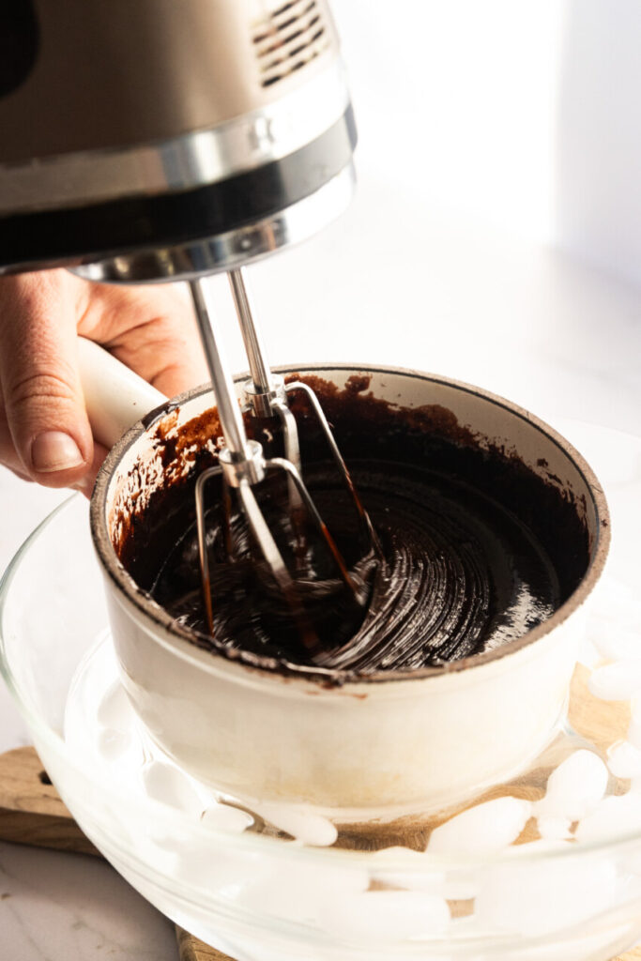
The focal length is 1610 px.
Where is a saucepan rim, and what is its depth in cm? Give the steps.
Position in the image: (321, 673)
Edges: (98, 554), (609, 534)
Apparent span = √((609 - 98)² + (554 - 534)²) = 511 px
Actual span ≈ 16.0 cm
Depth = focal length × actual span / apparent span = 1610 × 16.0 / 511 = 50.4 cm
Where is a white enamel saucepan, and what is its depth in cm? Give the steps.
Position in the image: (363, 714)
Edges: (94, 541), (559, 722)
Apparent span = √((559 - 94)² + (722 - 541)²) = 499 px
Actual span ≈ 15.7 cm
Depth = focal length × actual span / apparent span = 1610 × 15.7 / 499 = 50.7 cm
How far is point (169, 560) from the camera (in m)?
0.591
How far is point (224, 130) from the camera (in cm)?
42.0
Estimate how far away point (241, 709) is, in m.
0.491
